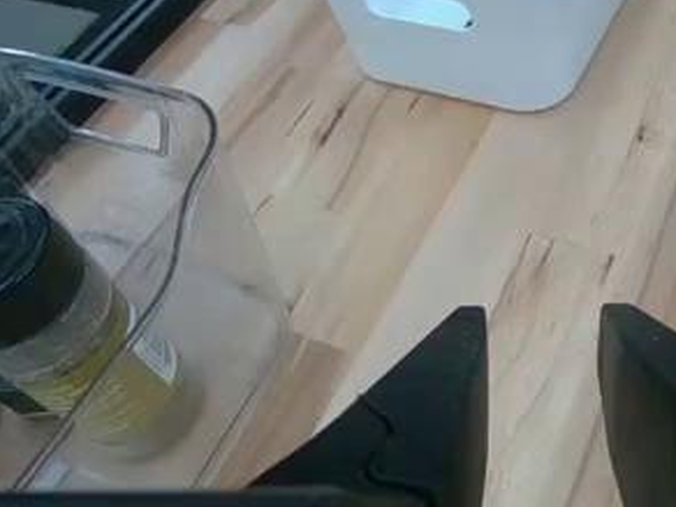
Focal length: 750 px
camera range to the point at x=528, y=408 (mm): 274
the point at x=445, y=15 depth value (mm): 350
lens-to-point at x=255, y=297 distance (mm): 344
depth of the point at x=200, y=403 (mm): 318
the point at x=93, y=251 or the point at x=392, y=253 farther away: point at x=93, y=251
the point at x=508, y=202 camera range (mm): 334
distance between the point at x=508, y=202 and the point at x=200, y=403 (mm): 155
